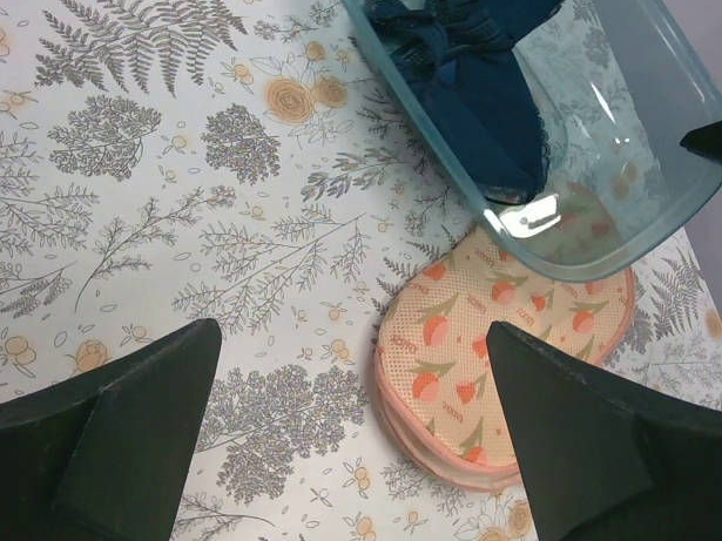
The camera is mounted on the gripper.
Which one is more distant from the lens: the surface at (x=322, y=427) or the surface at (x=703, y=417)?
surface at (x=322, y=427)
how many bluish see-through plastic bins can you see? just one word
one
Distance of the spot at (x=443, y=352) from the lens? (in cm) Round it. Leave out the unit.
36
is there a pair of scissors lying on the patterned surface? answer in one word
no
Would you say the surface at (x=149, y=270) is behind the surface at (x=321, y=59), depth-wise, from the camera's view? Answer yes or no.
No.
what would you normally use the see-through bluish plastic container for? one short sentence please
it's used for storing or carrying things.
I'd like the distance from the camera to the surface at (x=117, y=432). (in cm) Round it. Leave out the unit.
9
